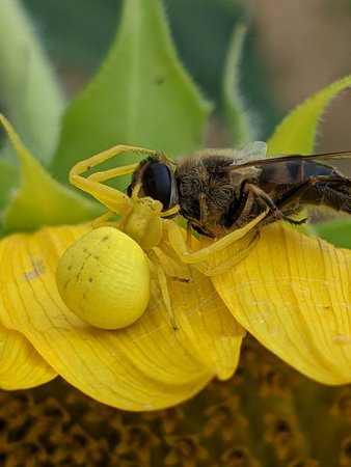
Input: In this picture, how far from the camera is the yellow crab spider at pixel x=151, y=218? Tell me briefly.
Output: Roughly 9.6 cm from the viewpoint.
